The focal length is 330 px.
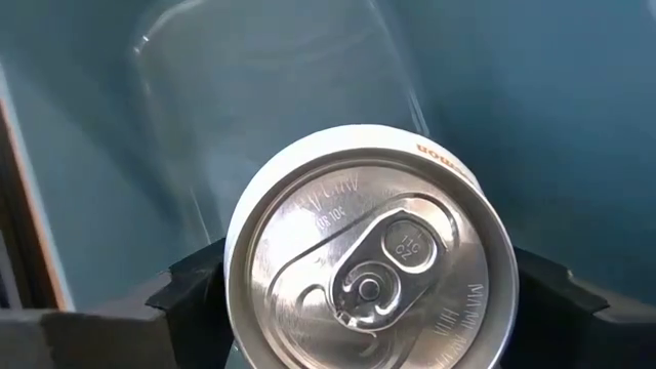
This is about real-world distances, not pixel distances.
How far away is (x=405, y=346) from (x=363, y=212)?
31 mm

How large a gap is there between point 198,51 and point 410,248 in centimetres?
18.0

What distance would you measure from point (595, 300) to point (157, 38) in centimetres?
23.0

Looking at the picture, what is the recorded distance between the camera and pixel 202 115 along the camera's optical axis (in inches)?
7.55

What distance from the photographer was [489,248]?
7.1 centimetres

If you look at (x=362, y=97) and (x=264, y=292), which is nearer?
(x=264, y=292)

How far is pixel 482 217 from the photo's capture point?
0.070 m

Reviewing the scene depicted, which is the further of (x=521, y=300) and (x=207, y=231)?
(x=207, y=231)

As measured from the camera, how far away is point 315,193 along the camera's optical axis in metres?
0.070

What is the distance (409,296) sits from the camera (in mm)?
71

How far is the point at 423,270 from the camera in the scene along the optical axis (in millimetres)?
71

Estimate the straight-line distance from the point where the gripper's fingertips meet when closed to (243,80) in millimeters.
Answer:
130

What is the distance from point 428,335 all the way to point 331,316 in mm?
22

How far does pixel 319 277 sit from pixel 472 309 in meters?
0.034

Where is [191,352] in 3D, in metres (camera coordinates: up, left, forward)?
(-0.033, 0.028, 0.066)

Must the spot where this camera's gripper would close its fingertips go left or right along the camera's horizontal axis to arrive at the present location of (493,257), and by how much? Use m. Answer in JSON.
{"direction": "right", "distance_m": 0.025}

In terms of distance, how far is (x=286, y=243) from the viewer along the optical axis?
7.1cm

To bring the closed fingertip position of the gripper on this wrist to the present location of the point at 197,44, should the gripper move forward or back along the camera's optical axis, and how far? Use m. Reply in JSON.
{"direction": "forward", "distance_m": 0.084}

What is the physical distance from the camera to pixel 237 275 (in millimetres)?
71

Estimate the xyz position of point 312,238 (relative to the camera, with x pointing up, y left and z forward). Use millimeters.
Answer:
(-11, 4, 70)

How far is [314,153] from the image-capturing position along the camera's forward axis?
0.227 feet

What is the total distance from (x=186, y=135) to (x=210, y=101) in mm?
24

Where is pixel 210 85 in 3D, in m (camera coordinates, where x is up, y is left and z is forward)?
(0.059, 0.069, 0.192)

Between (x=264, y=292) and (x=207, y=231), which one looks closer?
(x=264, y=292)

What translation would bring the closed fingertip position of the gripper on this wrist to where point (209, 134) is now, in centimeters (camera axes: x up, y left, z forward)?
(4.9, 8.0, 8.2)
